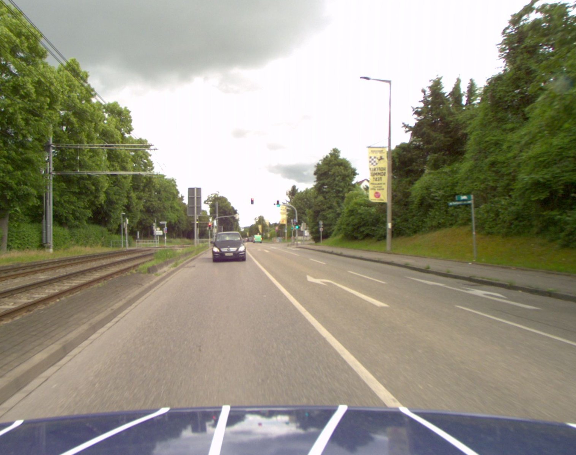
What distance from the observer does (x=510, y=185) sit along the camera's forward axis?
1846 cm

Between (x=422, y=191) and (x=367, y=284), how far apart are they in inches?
544

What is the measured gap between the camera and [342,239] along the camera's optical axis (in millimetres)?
37989

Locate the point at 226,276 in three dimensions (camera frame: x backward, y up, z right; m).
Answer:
(-12.88, -1.85, -2.45)

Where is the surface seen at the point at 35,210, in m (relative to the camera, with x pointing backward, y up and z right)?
(-22.88, 1.31, -18.98)

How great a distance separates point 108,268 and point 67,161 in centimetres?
1508

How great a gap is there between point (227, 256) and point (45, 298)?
9633mm

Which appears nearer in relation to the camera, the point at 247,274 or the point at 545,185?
the point at 247,274

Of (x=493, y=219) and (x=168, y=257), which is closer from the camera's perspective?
(x=168, y=257)

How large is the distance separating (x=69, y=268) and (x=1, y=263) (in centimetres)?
338

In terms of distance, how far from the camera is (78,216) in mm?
27357

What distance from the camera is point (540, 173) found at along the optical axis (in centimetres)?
1476

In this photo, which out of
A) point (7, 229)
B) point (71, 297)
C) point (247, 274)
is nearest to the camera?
point (71, 297)

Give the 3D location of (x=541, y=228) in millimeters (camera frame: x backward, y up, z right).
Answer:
(-15439, -69, 9509)

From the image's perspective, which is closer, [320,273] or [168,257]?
[320,273]

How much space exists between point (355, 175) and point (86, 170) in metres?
33.9

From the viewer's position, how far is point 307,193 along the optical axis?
3076 inches

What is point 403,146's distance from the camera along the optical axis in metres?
26.4

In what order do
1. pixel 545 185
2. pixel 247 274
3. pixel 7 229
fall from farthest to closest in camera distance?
pixel 7 229, pixel 545 185, pixel 247 274

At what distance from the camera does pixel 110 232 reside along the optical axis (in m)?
33.3

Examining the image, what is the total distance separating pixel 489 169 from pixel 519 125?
239cm

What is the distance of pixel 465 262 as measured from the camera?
649 inches

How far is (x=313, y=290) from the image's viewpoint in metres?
9.57
